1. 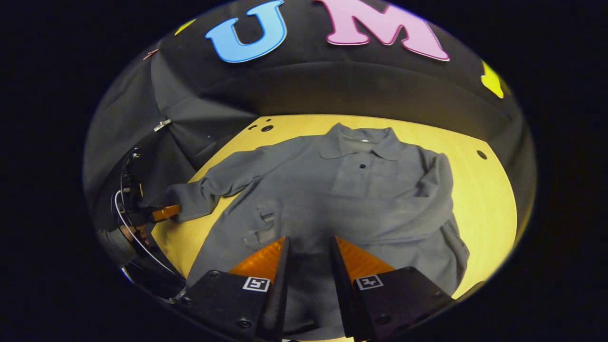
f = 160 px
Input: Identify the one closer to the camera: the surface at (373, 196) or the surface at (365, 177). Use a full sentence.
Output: Depth-wise, of the surface at (373, 196) and the surface at (365, 177), the nearer is the surface at (373, 196).
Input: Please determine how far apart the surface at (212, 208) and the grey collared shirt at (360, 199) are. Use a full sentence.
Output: The estimated distance from the grey collared shirt at (360, 199) to the surface at (212, 208) is 324 millimeters.
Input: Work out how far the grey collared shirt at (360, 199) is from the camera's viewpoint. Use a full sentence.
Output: The distance between the camera and the grey collared shirt at (360, 199) comes out to 258 millimeters.
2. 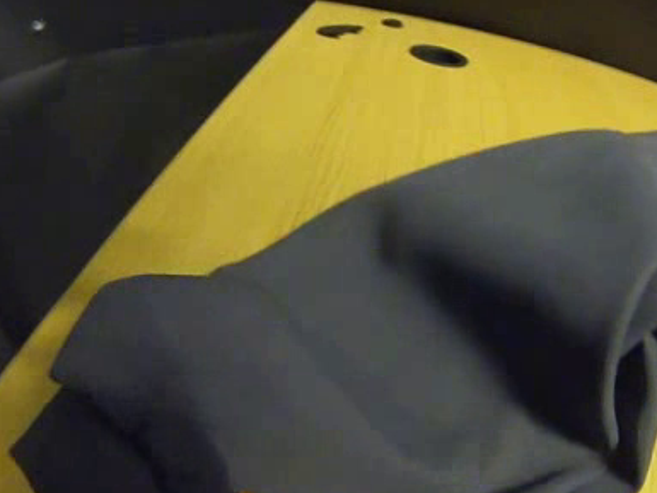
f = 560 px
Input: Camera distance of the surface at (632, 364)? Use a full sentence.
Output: The distance from the camera to the surface at (632, 364) is 180 millimeters.
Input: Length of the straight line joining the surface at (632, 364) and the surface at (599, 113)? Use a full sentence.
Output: The actual distance between the surface at (632, 364) and the surface at (599, 113) is close to 334 millimeters.
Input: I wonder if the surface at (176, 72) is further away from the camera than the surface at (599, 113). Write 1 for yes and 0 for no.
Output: 1
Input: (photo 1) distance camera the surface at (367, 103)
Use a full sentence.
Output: The distance between the camera and the surface at (367, 103) comes out to 447 millimeters.
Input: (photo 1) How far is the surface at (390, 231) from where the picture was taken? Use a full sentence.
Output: The range from the camera to the surface at (390, 231) is 190 millimeters.
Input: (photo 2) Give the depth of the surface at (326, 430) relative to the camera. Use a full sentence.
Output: The range from the camera to the surface at (326, 430) is 153 millimeters.
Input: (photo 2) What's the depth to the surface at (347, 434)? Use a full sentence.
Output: The estimated depth of the surface at (347, 434) from the camera is 154 millimeters.
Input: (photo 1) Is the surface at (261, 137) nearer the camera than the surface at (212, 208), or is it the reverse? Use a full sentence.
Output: From the camera's viewpoint, the closer of the surface at (261, 137) and the surface at (212, 208) is the surface at (212, 208).
